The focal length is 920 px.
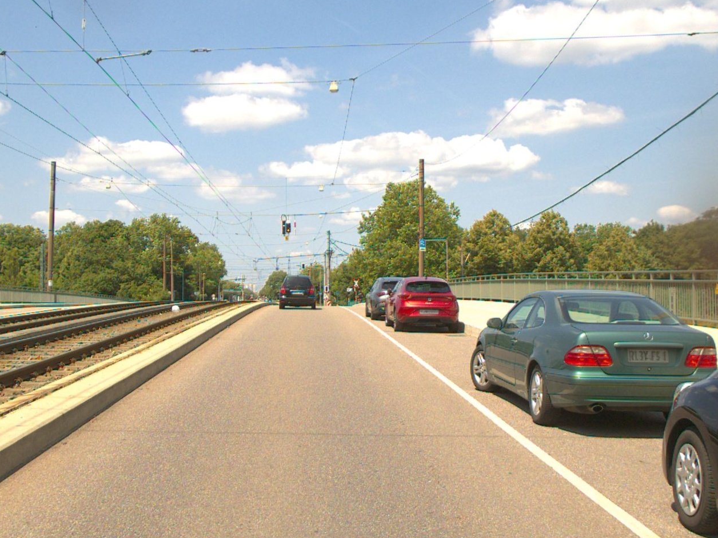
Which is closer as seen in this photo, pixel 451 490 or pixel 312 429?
pixel 451 490

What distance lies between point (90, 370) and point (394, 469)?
6143 millimetres

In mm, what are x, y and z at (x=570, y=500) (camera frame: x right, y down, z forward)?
(1467, 1529, 6457)

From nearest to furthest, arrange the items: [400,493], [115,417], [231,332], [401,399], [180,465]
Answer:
[400,493] < [180,465] < [115,417] < [401,399] < [231,332]

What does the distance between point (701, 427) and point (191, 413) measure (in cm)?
573

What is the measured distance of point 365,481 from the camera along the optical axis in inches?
271

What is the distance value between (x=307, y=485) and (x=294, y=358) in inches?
398

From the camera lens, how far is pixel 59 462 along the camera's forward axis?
288 inches

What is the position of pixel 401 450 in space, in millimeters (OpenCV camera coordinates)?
(373, 1528, 8155)

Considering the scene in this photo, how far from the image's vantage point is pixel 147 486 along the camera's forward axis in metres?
6.59

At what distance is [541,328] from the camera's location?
400 inches

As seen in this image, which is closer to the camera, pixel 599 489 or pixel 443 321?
pixel 599 489

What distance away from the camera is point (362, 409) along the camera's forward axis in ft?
34.6

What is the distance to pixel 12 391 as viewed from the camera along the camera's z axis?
409 inches

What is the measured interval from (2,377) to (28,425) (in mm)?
4978

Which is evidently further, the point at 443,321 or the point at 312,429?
the point at 443,321

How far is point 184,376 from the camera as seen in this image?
13.5m

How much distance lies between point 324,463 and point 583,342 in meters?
2.96

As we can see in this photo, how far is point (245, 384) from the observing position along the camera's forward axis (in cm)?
1261

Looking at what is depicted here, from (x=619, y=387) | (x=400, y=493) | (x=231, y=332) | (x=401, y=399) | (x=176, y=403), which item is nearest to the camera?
(x=400, y=493)

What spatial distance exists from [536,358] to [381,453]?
8.77 feet

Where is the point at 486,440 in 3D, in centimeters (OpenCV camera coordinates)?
(119, 154, 873)

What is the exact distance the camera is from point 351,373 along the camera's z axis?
14.3m
